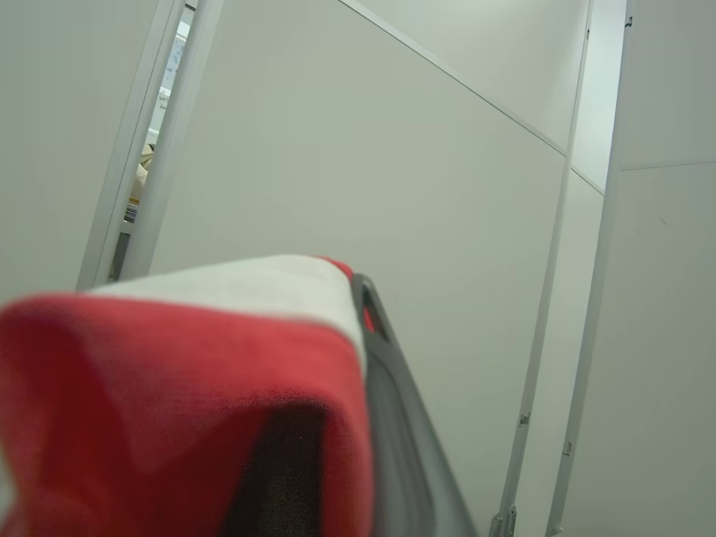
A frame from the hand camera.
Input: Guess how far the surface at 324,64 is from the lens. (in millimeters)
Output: 595 mm.
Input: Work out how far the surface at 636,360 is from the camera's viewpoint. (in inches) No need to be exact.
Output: 34 in.
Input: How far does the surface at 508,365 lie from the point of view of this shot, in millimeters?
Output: 956 mm.
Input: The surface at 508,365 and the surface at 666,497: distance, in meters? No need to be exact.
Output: 0.41 m.
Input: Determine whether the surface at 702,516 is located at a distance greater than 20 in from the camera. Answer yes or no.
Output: Yes.
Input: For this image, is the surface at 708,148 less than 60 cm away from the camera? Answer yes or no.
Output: No.
